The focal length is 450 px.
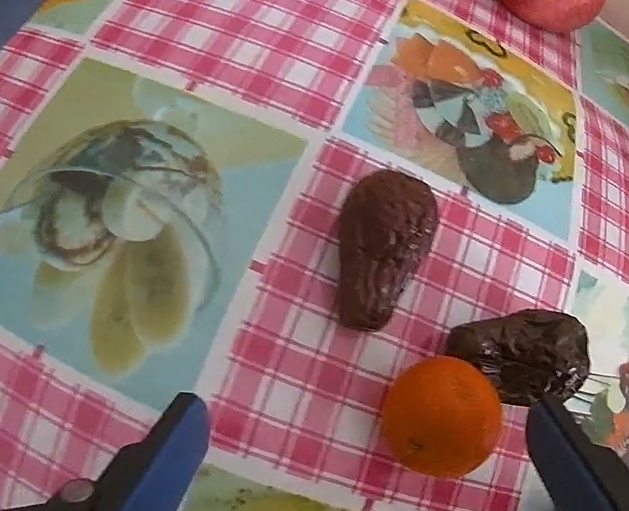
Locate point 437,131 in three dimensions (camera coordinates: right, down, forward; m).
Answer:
(0.053, -0.055, 0.188)

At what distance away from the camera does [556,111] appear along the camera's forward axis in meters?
0.214

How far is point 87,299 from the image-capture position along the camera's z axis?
0.140 m

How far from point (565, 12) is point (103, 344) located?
30.1 cm

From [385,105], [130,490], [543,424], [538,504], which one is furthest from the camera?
[385,105]

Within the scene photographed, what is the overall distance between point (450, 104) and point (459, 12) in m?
0.087

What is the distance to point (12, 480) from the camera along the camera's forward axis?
11.3 centimetres

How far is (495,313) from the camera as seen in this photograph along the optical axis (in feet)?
0.547

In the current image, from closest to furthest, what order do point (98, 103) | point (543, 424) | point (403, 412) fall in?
1. point (543, 424)
2. point (403, 412)
3. point (98, 103)

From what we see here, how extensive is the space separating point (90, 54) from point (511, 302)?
213 mm

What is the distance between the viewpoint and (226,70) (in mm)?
179

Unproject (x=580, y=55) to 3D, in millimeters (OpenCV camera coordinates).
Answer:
(181, -143, 252)

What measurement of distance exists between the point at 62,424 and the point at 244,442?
6.2 cm

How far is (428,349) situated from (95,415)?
4.65 inches

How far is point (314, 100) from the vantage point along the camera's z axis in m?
0.181

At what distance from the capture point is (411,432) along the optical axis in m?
0.120

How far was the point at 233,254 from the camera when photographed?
155 millimetres

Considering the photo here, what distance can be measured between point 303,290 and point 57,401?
0.094 m

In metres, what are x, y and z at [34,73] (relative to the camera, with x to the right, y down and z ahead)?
(-0.129, -0.083, 0.165)

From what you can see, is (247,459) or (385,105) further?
(385,105)

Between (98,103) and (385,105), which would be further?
(385,105)

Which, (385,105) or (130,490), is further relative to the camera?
(385,105)

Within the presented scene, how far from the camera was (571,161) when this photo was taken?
0.661 feet
